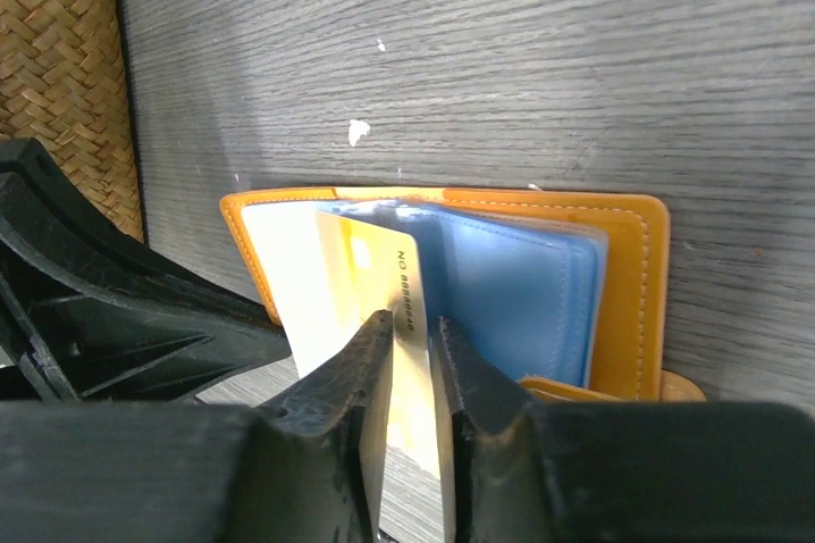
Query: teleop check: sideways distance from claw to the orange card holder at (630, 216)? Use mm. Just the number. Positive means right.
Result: +47
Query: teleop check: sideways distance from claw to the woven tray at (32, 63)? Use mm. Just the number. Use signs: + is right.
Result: -164
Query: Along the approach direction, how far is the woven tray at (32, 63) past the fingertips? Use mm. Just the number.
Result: 119
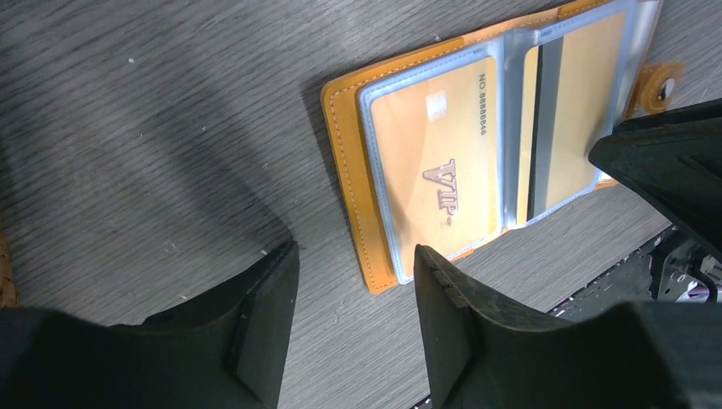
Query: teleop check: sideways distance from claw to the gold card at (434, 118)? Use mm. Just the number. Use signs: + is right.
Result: +31
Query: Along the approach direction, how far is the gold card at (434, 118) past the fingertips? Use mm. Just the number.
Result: 30
